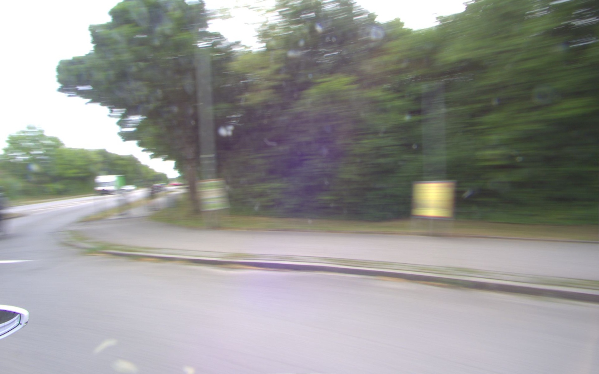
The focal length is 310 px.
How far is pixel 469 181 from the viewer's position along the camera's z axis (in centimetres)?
820

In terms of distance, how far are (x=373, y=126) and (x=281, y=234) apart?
13.2 ft

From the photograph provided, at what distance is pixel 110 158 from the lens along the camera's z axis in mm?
76448

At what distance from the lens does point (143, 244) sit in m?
7.85

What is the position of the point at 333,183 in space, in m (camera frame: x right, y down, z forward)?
(1.03, -0.27, 9.40)

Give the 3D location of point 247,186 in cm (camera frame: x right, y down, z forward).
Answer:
(-204, -25, 1200)

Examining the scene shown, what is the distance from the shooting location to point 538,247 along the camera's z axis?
5.74 meters

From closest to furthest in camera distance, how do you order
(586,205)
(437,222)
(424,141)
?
(437,222) < (586,205) < (424,141)

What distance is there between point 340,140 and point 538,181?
5209mm

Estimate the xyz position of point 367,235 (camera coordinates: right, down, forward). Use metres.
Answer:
(1.65, 1.01, 7.55)

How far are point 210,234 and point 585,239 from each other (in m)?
8.70

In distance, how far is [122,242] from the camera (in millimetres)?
8149

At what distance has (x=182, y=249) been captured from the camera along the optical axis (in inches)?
276

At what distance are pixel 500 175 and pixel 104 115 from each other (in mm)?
15885

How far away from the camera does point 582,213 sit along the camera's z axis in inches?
283

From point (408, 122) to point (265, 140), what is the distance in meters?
6.52

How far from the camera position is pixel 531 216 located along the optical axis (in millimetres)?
7682

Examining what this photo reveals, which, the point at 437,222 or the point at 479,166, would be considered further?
the point at 479,166

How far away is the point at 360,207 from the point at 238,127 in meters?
6.63

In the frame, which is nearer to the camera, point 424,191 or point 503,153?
point 424,191

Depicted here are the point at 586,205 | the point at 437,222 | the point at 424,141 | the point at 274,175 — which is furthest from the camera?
the point at 274,175

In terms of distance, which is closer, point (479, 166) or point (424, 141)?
point (479, 166)

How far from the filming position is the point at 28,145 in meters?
43.5
